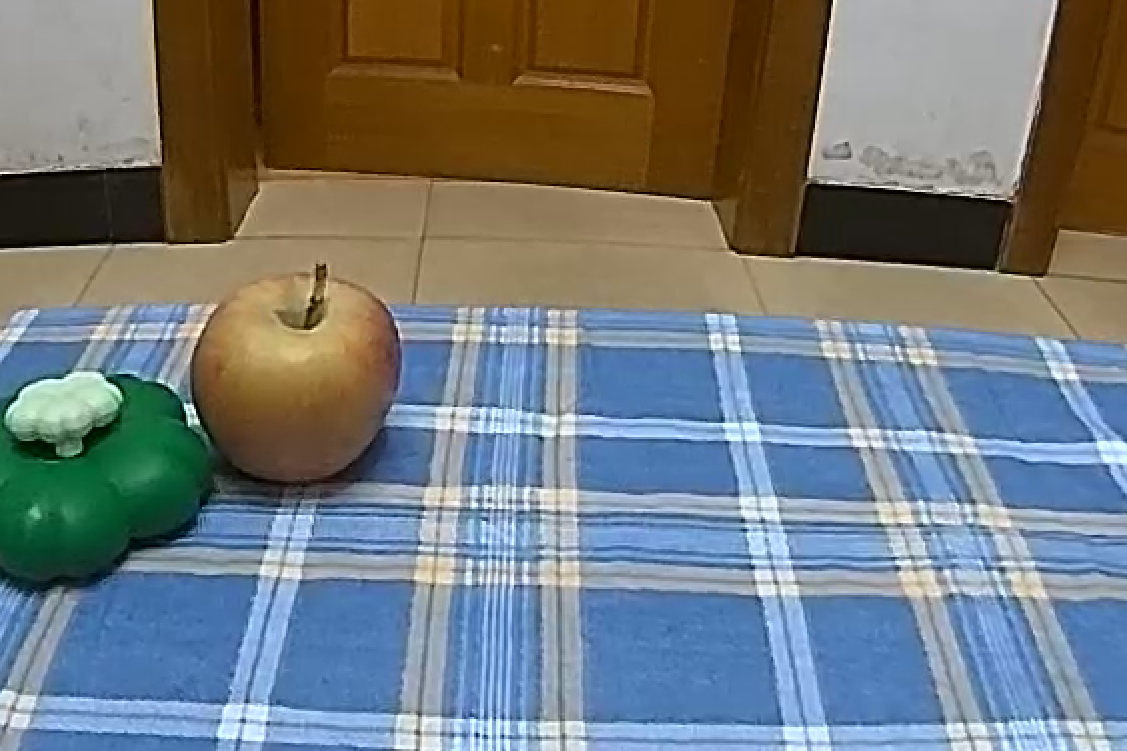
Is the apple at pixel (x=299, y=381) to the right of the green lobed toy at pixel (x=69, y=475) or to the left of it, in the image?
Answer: right
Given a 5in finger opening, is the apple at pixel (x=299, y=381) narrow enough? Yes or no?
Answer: Yes
